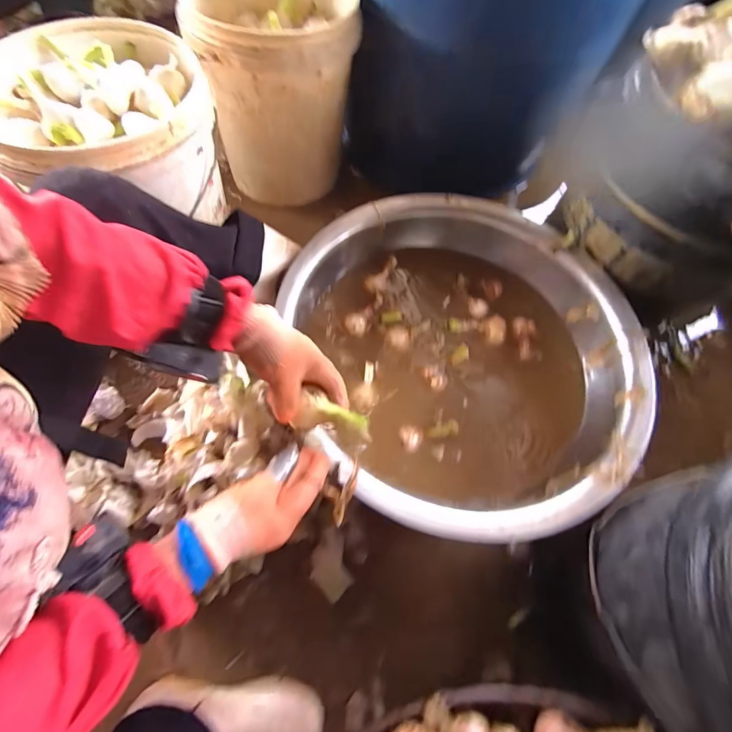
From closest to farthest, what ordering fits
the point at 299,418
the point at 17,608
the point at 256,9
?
1. the point at 17,608
2. the point at 299,418
3. the point at 256,9

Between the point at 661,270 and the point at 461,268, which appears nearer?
the point at 661,270

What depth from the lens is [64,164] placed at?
0.438 metres

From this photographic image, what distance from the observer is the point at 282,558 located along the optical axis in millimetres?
617

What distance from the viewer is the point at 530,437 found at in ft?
2.151

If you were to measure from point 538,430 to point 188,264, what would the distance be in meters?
0.572

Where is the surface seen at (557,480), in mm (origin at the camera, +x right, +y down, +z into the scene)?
(277, 163, 609)

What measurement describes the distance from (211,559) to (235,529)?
1.12 inches

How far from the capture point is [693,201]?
0.557 metres

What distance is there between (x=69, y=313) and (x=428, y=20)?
2.520ft

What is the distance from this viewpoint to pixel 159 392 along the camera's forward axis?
0.688 metres

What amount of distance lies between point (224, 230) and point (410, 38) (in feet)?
1.772

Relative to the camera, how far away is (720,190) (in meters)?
0.521

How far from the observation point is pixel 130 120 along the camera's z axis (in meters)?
0.514

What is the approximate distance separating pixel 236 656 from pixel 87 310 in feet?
1.719

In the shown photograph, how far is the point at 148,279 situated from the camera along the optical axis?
33.0 centimetres

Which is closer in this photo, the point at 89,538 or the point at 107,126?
the point at 89,538

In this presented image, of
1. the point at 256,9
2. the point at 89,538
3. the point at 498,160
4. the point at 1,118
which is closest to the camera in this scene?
the point at 89,538

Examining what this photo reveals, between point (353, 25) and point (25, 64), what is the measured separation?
20.30 inches

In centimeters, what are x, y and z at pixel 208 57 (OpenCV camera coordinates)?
(-26.8, -52.6, 61.9)

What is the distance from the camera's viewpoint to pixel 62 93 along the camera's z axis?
20.97 inches

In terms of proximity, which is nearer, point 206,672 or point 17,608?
point 17,608

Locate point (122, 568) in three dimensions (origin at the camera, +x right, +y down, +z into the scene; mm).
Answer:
(-202, 166, 329)
